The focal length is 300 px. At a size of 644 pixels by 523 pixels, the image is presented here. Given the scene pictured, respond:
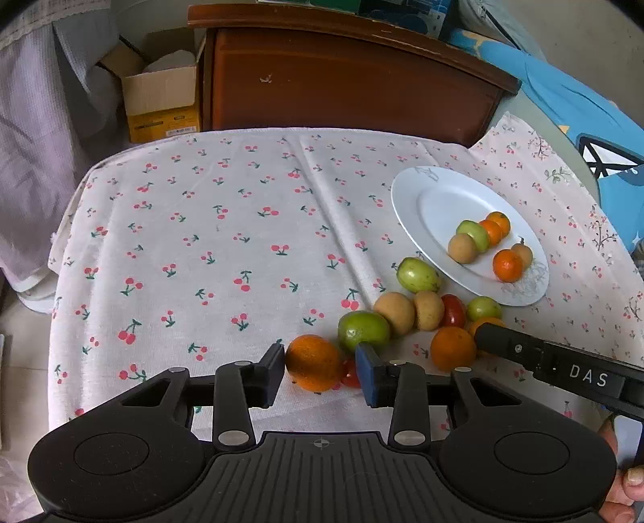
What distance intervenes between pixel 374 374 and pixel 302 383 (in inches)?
2.27

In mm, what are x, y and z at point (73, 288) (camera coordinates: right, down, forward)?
(-188, 8, 168)

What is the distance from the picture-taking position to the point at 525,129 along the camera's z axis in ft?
1.18

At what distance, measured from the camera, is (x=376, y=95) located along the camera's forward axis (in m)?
0.35

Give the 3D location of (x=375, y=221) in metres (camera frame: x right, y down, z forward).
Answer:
(0.050, -0.054, 0.277)

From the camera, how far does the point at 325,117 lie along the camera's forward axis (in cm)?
36.1

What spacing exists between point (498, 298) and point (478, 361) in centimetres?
6.5

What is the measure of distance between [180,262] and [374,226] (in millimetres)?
170

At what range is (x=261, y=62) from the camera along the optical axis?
275 mm

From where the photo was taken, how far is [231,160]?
29.4 cm

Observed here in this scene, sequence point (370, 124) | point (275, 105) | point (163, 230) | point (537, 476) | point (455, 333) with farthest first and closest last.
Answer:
point (370, 124) > point (275, 105) > point (163, 230) > point (455, 333) > point (537, 476)

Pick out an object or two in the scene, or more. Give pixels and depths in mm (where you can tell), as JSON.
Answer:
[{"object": "dimpled skin", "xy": [314, 363], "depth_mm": 145}, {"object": "cherry-print tablecloth", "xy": [225, 249], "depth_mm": 221}, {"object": "small red tomato", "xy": [351, 374]}]

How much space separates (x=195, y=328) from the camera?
177 millimetres

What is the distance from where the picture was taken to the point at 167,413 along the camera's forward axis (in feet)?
0.21

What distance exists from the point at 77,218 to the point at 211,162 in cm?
15.4

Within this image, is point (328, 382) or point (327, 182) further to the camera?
point (327, 182)

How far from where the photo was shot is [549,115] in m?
0.31

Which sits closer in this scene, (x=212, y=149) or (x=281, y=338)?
(x=281, y=338)
